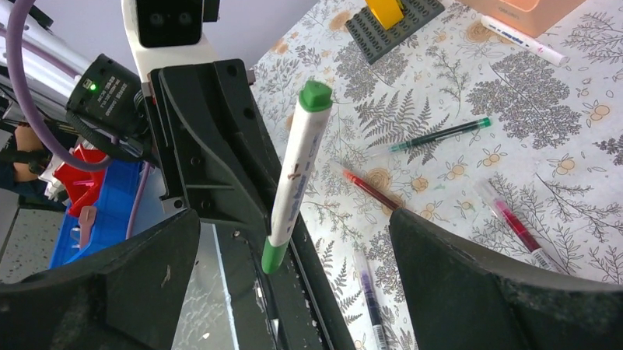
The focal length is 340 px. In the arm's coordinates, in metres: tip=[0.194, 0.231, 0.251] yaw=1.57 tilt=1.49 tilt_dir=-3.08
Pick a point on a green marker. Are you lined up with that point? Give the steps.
Green marker: pixel (314, 100)
Where the gripper would land, going straight down: (459, 309)
Error right in the picture: about 0.037 m (measured parallel to the ground, though from here the point appears left of the landing spot)
Error up in the picture: about 0.017 m
Picture right, in the arm's axes = (cos(yaw), sin(yaw)) = (cos(1.57), sin(1.57)) = (0.001, 1.000)
Picture up, in the arm's axes = (-sin(yaw), cos(yaw)) = (-1.000, 0.001)
Move = error right * picture right + error up * picture up = 0.037 * (0.001, 1.000) + 0.017 * (-1.000, 0.001) = (-0.017, 0.037) m
Target = tip + move = (0.194, 0.231) + (-0.017, 0.037) = (0.177, 0.268) m
Distance to move = sqrt((-0.017)^2 + 0.037^2) = 0.041 m
Lined up (within 0.02 m)? 0.041 >= 0.02, so no
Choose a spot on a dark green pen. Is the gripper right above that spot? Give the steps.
Dark green pen: pixel (479, 124)
Where the gripper would land, going straight down: (459, 309)
Error right in the picture: about 0.071 m
Error up in the picture: about 0.183 m
Picture right, in the arm's axes = (cos(yaw), sin(yaw)) = (cos(1.57), sin(1.57)) = (0.001, 1.000)
Picture up, in the arm's axes = (-sin(yaw), cos(yaw)) = (-1.000, 0.001)
Move = error right * picture right + error up * picture up = 0.071 * (0.001, 1.000) + 0.183 * (-1.000, 0.001) = (-0.183, 0.071) m
Target = tip + move = (0.194, 0.231) + (-0.183, 0.071) = (0.011, 0.302) m
Distance to move = sqrt((-0.183)^2 + 0.071^2) = 0.196 m
Lined up (within 0.02 m)? 0.196 >= 0.02, so no
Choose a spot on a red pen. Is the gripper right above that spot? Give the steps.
Red pen: pixel (335, 165)
Where the gripper would land, going straight down: (459, 309)
Error right in the picture: about -0.117 m
Error up in the picture: about 0.211 m
Picture right, in the arm's axes = (cos(yaw), sin(yaw)) = (cos(1.57), sin(1.57)) = (0.001, 1.000)
Picture up, in the arm's axes = (-sin(yaw), cos(yaw)) = (-1.000, 0.001)
Move = error right * picture right + error up * picture up = -0.117 * (0.001, 1.000) + 0.211 * (-1.000, 0.001) = (-0.211, -0.117) m
Target = tip + move = (0.194, 0.231) + (-0.211, -0.117) = (-0.017, 0.114) m
Distance to move = sqrt((-0.211)^2 + (-0.117)^2) = 0.241 m
Lined up (within 0.02 m)? 0.241 >= 0.02, so no
